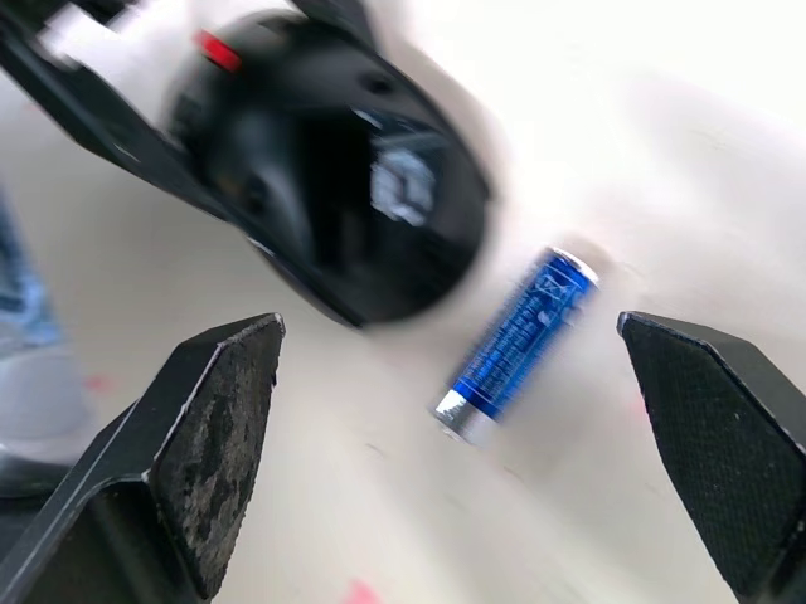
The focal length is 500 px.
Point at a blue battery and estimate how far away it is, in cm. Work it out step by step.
Pixel: (558, 282)
Opposite edges: (449, 431), (577, 258)
Size in pixels = √((577 - 449)² + (431 - 258)²) = 215 px
Physical size ≈ 5.3 cm
Depth = focal length · physical size / size in pixels = 500 · 5.3 / 215 = 12.3 cm
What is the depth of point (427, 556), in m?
0.12
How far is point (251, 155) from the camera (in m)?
0.13
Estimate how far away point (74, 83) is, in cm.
12.1
